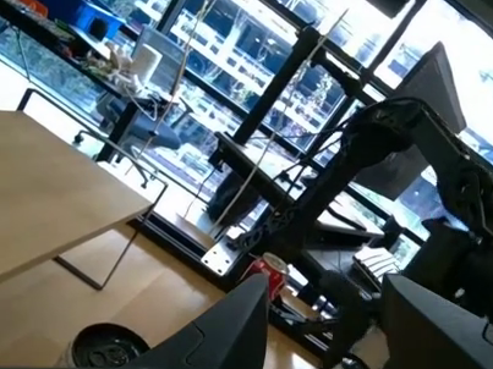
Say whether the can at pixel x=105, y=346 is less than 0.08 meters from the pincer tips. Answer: Nope.
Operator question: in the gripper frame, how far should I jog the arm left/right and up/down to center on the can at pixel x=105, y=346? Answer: Left 0.128 meters, down 0.107 meters.
